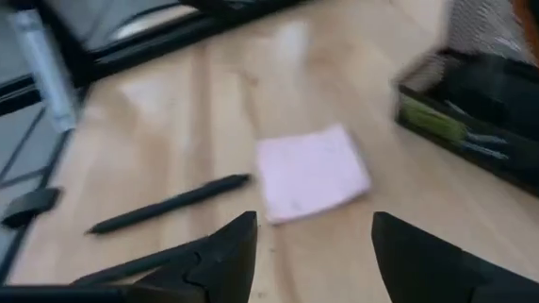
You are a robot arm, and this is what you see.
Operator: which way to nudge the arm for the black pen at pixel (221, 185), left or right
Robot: left
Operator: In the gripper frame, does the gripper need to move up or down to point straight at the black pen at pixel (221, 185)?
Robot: down
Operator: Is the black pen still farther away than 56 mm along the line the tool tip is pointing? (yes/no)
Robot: yes
